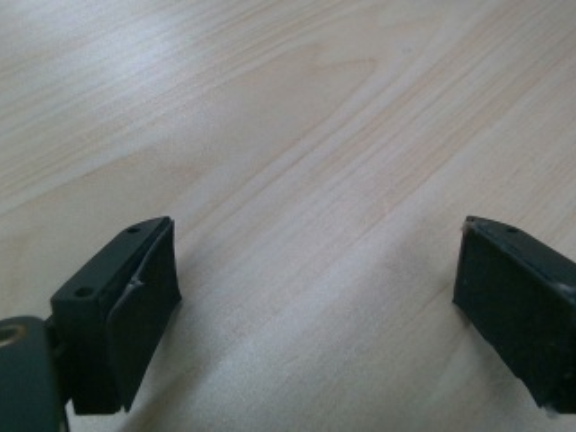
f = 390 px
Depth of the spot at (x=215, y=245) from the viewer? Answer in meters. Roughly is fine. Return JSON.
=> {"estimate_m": 0.12}
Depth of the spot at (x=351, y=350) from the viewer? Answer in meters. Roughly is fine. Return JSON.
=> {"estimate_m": 0.10}
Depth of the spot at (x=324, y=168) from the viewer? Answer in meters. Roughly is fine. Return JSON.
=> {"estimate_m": 0.13}
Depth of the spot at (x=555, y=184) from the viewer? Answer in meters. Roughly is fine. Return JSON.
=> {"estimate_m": 0.13}
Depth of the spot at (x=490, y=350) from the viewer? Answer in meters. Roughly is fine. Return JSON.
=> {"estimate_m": 0.10}
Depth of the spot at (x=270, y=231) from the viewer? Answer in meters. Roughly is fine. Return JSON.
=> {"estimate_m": 0.12}
